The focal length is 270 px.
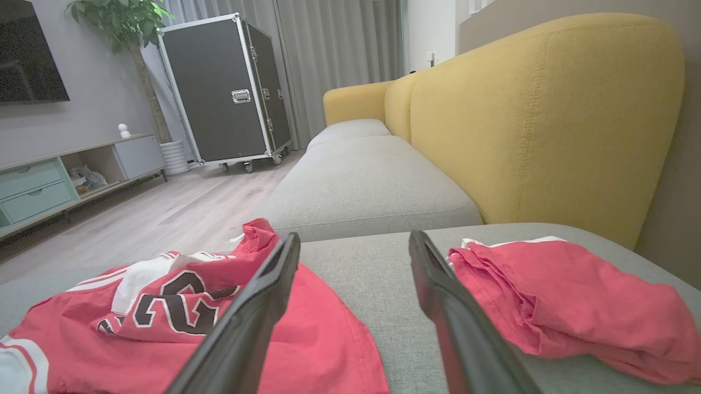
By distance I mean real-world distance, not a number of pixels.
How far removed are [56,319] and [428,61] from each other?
2387 millimetres

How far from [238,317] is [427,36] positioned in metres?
2.490

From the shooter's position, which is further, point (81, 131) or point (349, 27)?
point (349, 27)

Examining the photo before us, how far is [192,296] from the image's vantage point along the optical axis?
0.272 meters

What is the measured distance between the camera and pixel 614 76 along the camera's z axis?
0.422m

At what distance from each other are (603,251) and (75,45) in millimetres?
3596

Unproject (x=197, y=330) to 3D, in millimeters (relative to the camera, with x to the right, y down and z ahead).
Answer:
(-147, 107, 257)

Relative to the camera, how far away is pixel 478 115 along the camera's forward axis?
620 mm

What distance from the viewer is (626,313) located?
211 mm

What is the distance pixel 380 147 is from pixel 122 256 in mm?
1354

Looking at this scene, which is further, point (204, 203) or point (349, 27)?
point (349, 27)

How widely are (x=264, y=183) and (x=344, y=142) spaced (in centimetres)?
109.9

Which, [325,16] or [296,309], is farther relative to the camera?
[325,16]

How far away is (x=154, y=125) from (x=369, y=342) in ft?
12.194

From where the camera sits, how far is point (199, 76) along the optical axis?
226.4cm

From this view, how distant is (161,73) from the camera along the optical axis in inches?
121.65

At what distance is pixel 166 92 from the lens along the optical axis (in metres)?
3.173

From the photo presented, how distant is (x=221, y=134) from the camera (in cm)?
245.5

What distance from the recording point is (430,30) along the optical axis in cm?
194.8

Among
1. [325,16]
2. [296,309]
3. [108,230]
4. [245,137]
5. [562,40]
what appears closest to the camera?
[296,309]

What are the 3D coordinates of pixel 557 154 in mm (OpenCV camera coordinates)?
(372, -118, 476)

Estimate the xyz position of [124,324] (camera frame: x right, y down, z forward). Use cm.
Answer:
(-21.1, 9.8, 24.6)

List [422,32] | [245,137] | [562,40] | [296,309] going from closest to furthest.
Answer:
1. [296,309]
2. [562,40]
3. [422,32]
4. [245,137]
